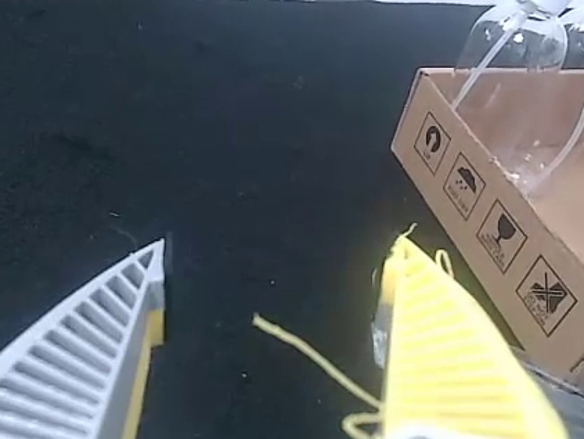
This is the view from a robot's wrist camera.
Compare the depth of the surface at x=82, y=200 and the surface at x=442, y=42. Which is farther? the surface at x=442, y=42
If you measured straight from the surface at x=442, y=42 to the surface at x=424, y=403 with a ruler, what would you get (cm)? 45.2 centimetres
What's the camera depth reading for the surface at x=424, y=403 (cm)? 9.3 centimetres
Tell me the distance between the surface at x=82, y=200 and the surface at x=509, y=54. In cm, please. 21.4 centimetres
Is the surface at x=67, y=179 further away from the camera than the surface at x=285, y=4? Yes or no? no
